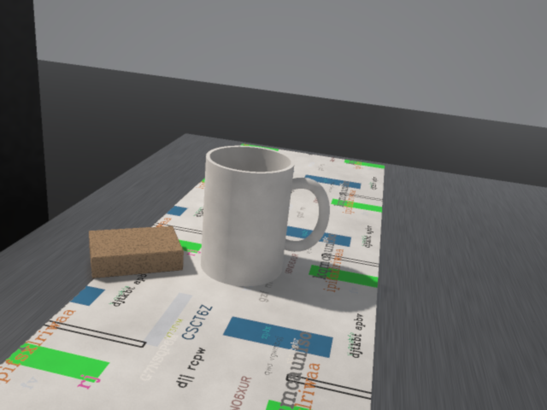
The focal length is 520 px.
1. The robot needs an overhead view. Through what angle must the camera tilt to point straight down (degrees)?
approximately 68°
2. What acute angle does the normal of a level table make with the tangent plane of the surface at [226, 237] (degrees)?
approximately 0°
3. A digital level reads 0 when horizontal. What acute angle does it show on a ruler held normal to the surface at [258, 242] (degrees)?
approximately 0°
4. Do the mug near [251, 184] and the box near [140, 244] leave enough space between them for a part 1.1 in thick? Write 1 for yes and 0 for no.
0
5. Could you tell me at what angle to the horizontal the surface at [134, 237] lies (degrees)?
approximately 0°
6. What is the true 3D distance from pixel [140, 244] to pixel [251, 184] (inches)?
approximately 4.8 in
